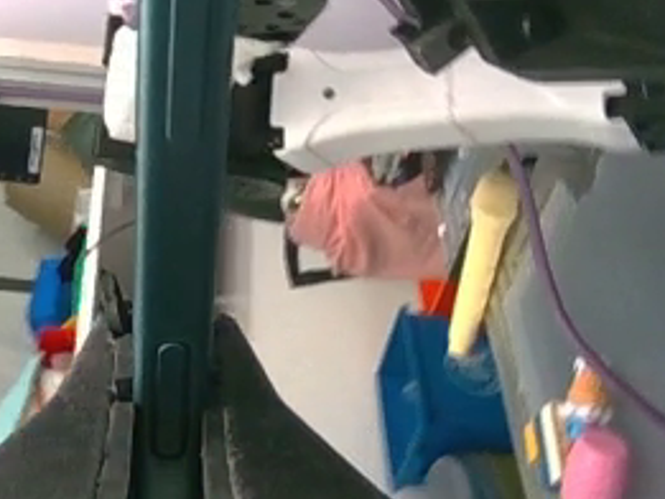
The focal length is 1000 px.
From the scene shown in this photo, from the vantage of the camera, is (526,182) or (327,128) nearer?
(327,128)

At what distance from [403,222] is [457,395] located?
1.05m

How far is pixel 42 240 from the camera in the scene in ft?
11.22

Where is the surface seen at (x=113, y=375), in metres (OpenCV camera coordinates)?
(-0.025, 0.014, 0.111)

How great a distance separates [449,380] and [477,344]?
123.7 cm

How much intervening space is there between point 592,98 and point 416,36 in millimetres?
290

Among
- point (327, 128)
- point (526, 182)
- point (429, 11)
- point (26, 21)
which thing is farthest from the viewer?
point (526, 182)

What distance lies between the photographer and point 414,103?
1.787 ft

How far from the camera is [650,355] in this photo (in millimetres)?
783

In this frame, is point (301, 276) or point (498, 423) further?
point (498, 423)

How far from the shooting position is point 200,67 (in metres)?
0.08

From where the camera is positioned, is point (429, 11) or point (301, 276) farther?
point (301, 276)

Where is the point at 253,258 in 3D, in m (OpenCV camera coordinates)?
(-0.251, 0.026, 3.124)

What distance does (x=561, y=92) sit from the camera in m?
0.52

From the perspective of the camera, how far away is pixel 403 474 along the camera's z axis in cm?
255.7

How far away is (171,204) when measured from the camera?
0.09 m

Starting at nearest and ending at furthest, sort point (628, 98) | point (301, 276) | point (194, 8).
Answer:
1. point (194, 8)
2. point (628, 98)
3. point (301, 276)

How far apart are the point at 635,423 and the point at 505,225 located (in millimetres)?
322

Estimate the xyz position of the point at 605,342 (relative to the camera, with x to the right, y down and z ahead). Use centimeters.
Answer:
(21.7, 7.4, 85.4)

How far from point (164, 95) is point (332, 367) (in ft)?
9.26

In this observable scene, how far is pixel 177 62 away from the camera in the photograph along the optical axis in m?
0.08

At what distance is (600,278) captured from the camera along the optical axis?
34.38 inches

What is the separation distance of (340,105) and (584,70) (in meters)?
0.34
